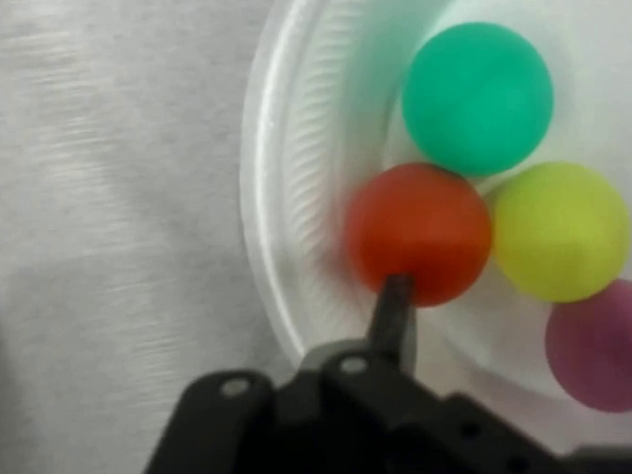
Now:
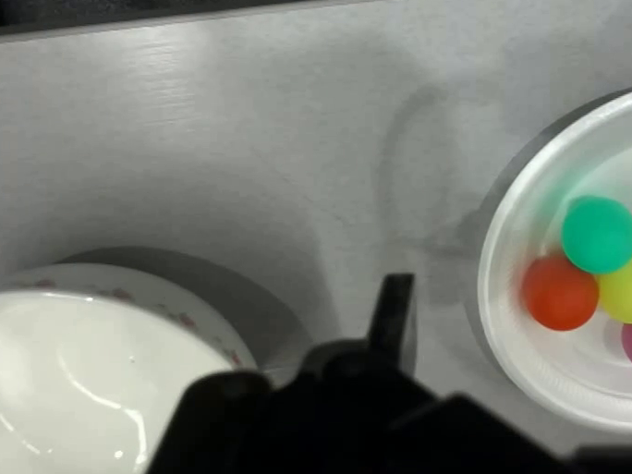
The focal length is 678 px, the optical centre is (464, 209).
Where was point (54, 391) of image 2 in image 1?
out of view
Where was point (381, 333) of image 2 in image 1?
on the gripper
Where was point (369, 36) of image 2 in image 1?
out of view
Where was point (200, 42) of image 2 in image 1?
out of view
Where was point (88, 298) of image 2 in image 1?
out of view
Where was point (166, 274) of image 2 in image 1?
out of view
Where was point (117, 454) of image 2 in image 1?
out of view
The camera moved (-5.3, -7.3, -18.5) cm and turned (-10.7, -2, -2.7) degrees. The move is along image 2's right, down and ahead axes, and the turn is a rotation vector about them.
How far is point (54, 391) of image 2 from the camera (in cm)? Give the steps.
In image 1: out of view, so can't triangulate
Estimated depth ≈ 37.5 cm
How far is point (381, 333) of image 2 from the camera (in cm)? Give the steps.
In image 1: it moves with the camera, so can't triangulate
Estimated depth ≈ 12.8 cm
